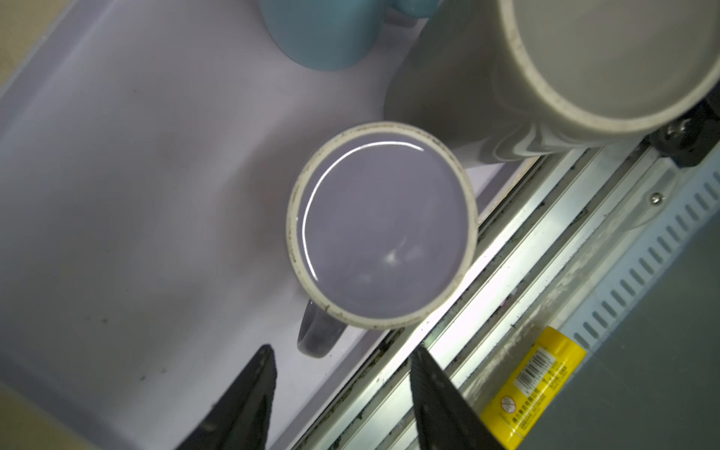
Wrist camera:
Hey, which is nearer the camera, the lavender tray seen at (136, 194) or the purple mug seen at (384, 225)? The purple mug
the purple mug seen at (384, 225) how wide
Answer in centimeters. 7.3 cm
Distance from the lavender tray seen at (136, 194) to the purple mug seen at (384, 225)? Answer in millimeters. 169 mm
